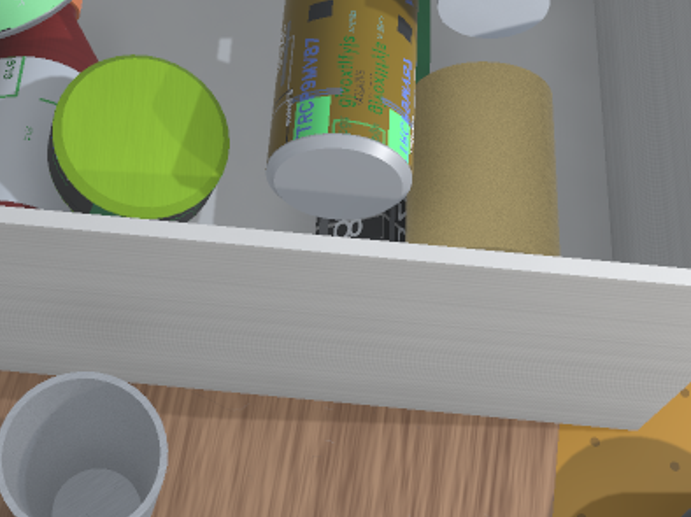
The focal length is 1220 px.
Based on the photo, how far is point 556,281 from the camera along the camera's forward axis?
18.52 inches

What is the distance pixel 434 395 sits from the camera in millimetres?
594

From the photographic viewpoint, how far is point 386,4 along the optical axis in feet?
1.87

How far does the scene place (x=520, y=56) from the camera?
27.91 inches

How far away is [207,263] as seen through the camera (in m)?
0.47

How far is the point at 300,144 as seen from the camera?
52.9 centimetres
